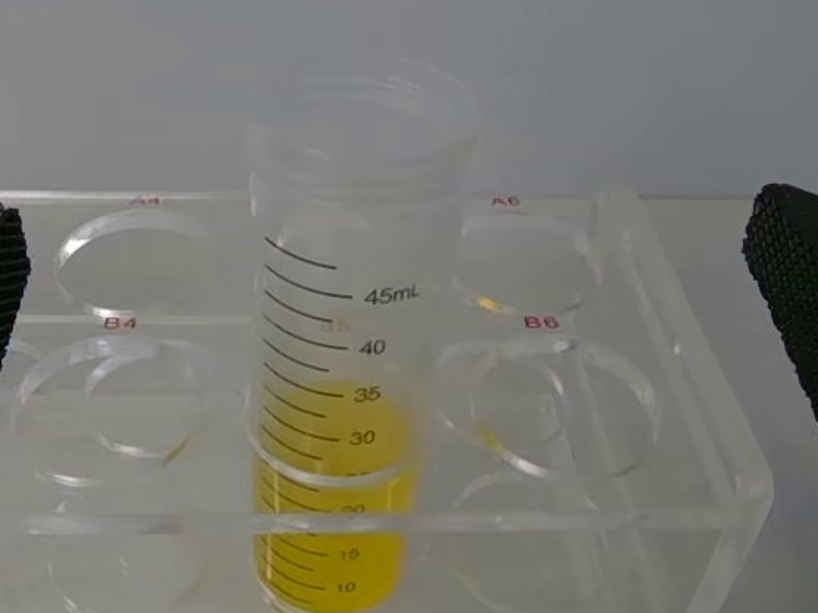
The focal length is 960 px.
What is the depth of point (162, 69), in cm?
29.0
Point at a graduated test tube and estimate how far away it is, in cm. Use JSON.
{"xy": [360, 135], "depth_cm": 30.6}
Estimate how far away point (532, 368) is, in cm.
24.7
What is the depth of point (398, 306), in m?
0.125
